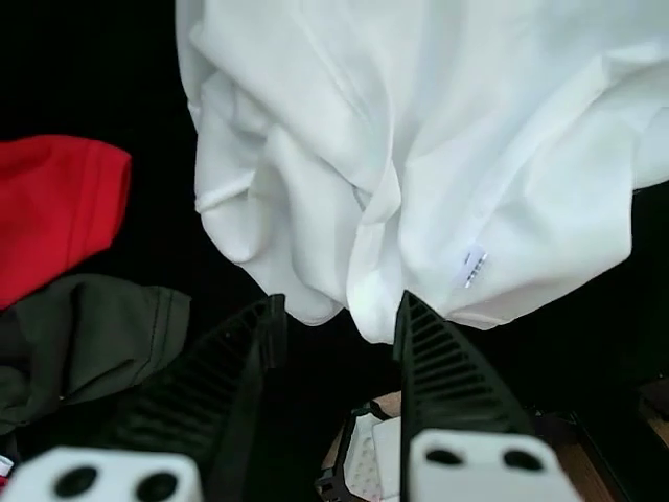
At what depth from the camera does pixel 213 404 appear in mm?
92

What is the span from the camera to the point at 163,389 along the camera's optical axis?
0.09 meters

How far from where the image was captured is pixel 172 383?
0.313 feet

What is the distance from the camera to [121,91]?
0.23m

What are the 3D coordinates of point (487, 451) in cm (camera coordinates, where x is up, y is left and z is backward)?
(-3.3, -2.5, -7.8)

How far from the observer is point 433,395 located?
0.09m

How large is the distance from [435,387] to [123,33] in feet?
0.69

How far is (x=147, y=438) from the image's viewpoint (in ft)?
0.27

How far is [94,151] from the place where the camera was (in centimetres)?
23.3

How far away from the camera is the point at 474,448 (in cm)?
7.8

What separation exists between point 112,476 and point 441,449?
2.02 inches

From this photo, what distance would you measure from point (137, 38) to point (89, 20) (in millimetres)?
23

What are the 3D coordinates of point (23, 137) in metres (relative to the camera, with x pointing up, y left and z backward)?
(0.054, 0.154, -0.235)

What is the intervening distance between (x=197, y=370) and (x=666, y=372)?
9.98 inches

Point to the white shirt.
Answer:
(418, 158)
